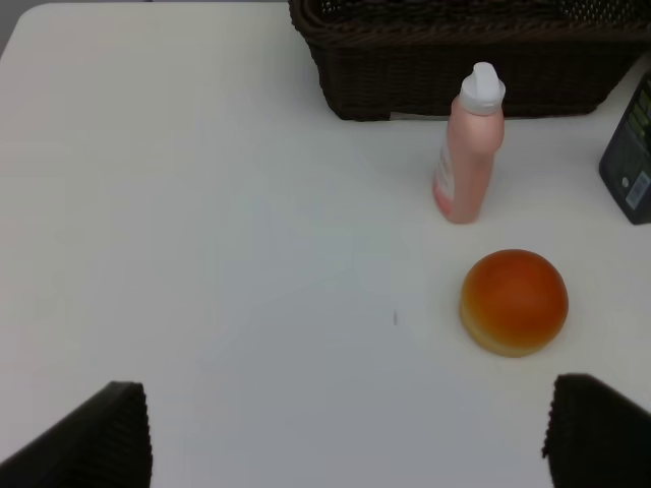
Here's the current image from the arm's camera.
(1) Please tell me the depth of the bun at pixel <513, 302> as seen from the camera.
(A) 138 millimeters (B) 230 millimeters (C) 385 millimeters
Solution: C
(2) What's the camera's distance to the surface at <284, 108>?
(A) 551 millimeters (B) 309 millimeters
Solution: A
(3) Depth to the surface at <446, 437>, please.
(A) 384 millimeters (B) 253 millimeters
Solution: A
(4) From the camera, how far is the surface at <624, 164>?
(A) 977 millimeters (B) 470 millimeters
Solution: B
